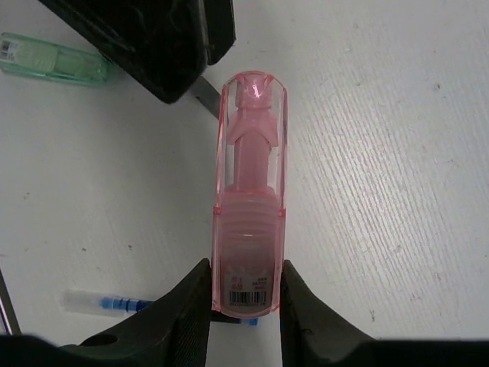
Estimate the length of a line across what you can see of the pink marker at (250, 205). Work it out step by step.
Actual size ≈ 8.3 cm
Opposite edges: (245, 317), (256, 72)
Size in the image = √((256 − 245)² + (317 − 72)²) = 245 px
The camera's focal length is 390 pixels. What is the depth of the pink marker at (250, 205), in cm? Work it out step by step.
Distance = focal length × actual size / size in the image = 390 × 8.3 / 245 = 13.2 cm
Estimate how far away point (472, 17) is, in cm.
26.3
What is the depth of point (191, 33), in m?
0.075
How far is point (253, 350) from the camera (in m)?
0.274
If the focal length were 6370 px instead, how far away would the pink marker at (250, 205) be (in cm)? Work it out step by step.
Distance = focal length × actual size / size in the image = 6370 × 8.3 / 245 = 215.8 cm
